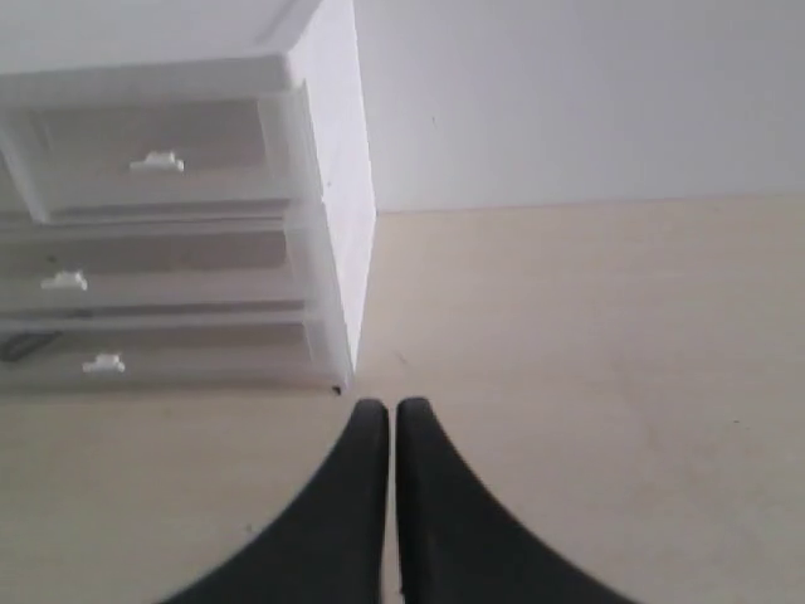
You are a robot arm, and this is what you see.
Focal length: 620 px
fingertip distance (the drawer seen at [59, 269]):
0.373m.
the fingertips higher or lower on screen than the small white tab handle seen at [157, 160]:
Lower.
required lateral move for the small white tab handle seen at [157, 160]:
Left.
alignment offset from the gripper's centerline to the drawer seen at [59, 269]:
0.222m left / 0.070m down.
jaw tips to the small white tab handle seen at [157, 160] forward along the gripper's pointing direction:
0.262m.
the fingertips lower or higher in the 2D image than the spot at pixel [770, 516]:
Higher.
